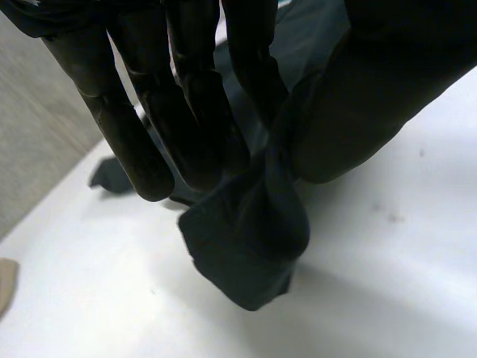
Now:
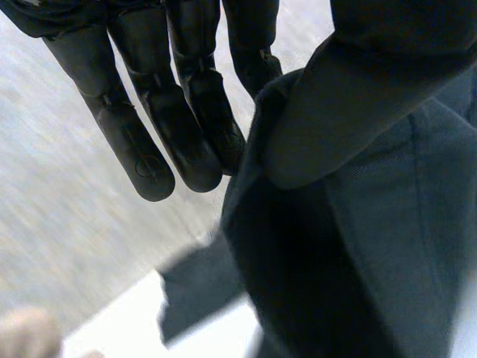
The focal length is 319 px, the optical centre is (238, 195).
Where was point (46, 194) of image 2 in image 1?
out of view
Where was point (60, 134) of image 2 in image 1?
out of view
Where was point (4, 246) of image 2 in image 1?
out of view
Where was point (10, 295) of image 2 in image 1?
out of view
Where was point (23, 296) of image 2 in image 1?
out of view
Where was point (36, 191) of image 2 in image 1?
out of view
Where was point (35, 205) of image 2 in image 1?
out of view
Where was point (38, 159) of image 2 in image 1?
out of view
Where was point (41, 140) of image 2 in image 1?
out of view
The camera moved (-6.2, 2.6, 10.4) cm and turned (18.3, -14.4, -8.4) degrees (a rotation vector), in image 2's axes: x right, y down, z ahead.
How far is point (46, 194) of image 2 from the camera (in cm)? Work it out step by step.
Same point in image 1: out of view, so can't triangulate
Depth by eye ≈ 55.0 cm
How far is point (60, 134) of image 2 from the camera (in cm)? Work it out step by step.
Same point in image 1: out of view, so can't triangulate
Depth by eye ≈ 56.2 cm
